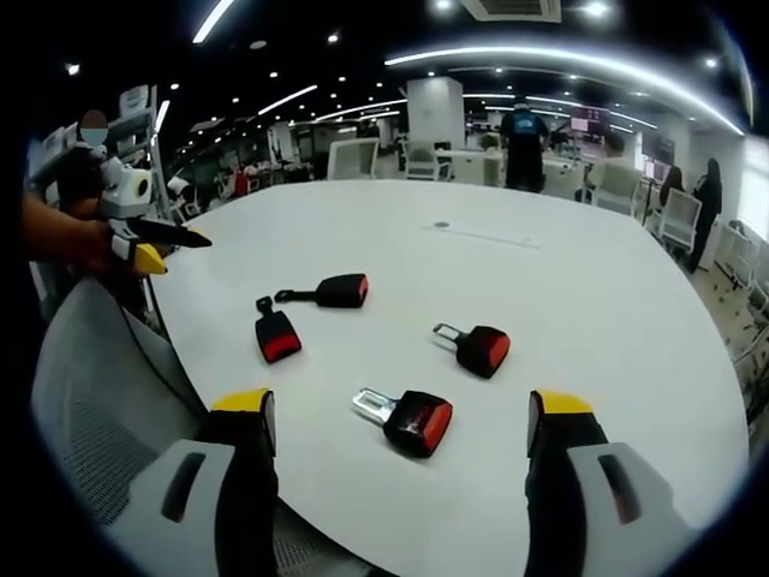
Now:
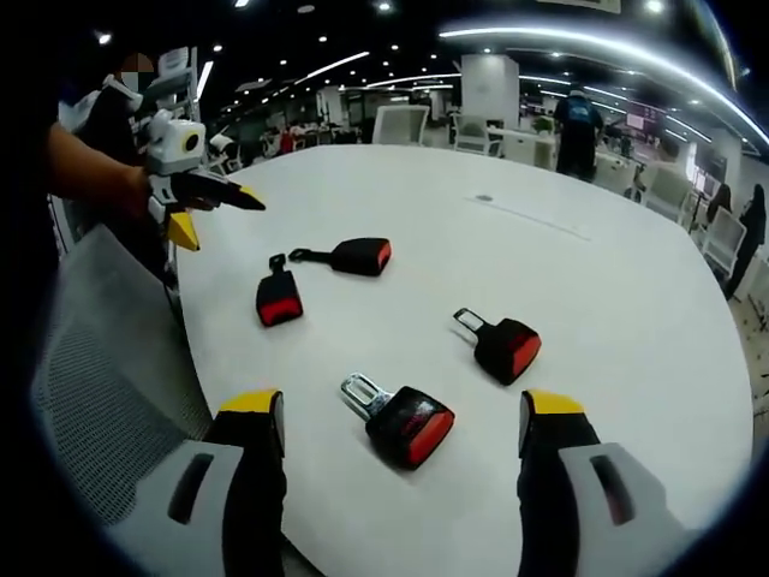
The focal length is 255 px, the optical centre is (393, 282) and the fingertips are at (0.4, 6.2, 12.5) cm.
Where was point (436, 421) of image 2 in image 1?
[439, 412]
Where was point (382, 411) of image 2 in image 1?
[393, 414]
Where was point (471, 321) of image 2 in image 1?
[448, 333]
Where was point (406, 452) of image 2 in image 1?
[420, 443]
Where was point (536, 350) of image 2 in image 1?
[507, 347]
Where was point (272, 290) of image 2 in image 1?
[269, 329]
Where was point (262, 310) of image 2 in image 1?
[265, 348]
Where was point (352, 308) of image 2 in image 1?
[344, 337]
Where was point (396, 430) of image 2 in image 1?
[408, 427]
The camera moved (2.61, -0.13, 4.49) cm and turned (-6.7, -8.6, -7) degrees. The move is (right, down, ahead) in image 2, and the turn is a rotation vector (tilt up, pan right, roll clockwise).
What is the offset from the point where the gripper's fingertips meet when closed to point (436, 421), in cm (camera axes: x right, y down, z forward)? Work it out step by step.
In image 1: (439, 412)
Lens distortion: noticeable, but triangulation still works here
Without the rotation = (439, 412) rotated by (6.7, 8.6, 7) degrees = (462, 387)
Parallax in y = 387 - 421 = -34 px
Pixels from centre = 387 - 282 = 105 px
Depth = (focal length * move down - pixels from centre * move ahead) / parallax = (255 * (-0.13) - 105 * 4.49) / (-34) = (-33.15 - 471.45) / (-34) = -504.6 / (-34) = 14.8 cm
Right of the camera ~ 2.9 cm
Down from the camera ~ 9.2 cm
From the fingertips = (right, down, depth) - fingertips = (2.9, 9.2, 14.8) - (0.4, 6.2, 12.5) = (2.5, 3.0, 2.3) cm
Between the fingers? no
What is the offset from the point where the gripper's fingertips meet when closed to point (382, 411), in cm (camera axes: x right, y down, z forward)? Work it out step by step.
In image 1: (393, 414)
Lens distortion: small
Without the rotation = (393, 414) rotated by (6.7, 8.6, 7) degrees = (417, 380)
Parallax in x = 417 - 382 = 35 px
Pixels from centre = 417 - 393 = 24 px
Depth = (focal length * move right - pixels from centre * move ahead) / parallax = (255 * 2.61 - 24 * 4.49) / 35 = (665.55 - 107.76) / 35 = 557.79 / 35 = 15.9 cm
Right of the camera ~ -0.7 cm
Down from the camera ~ 8.9 cm
From the fingertips = (right, down, depth) - fingertips = (-0.7, 8.9, 15.9) - (0.4, 6.2, 12.5) = (-1.1, 2.7, 3.4) cm
Between the fingers? no
